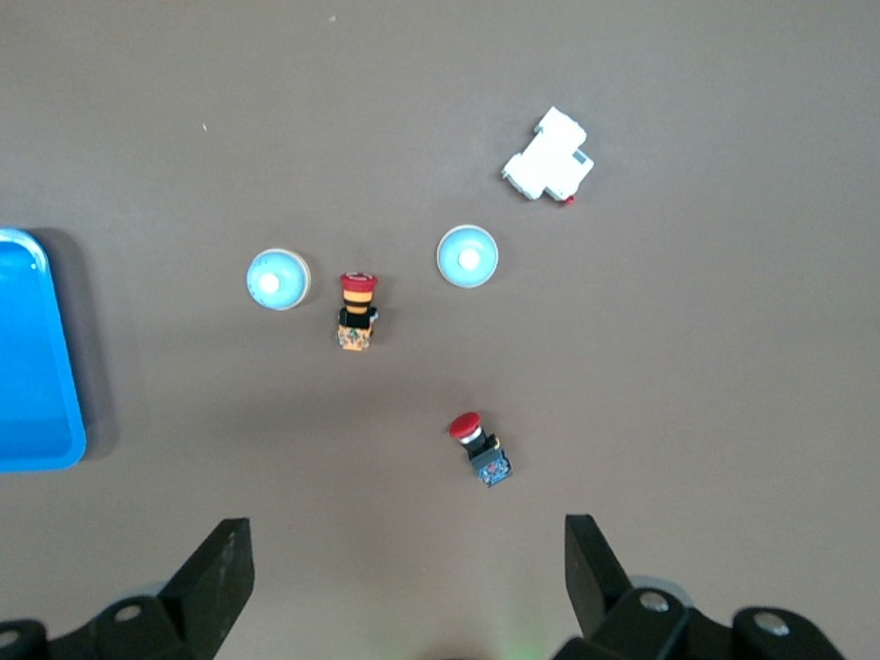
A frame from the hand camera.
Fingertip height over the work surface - 16.5 inches
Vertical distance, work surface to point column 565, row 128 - 1.3 inches
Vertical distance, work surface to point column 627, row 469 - 0.0 inches
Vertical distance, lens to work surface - 22.3 inches
